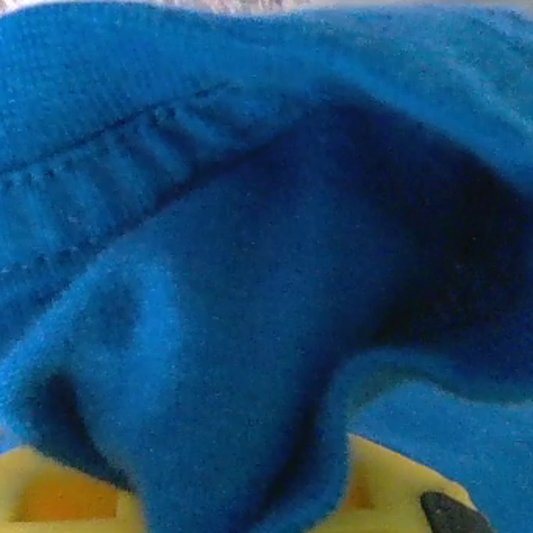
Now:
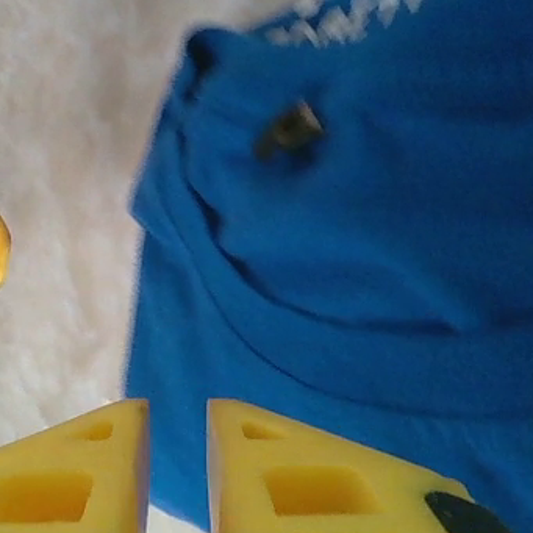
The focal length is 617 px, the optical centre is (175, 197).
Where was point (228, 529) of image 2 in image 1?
on the gripper
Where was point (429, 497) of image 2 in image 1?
on the gripper
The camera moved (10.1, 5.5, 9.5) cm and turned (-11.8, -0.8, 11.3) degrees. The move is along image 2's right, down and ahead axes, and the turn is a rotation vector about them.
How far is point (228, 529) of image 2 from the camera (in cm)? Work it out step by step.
Same point in image 1: it moves with the camera, so can't triangulate
Depth by eye ≈ 6.5 cm
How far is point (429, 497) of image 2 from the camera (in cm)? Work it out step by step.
Same point in image 1: it moves with the camera, so can't triangulate
Depth by eye ≈ 6.2 cm
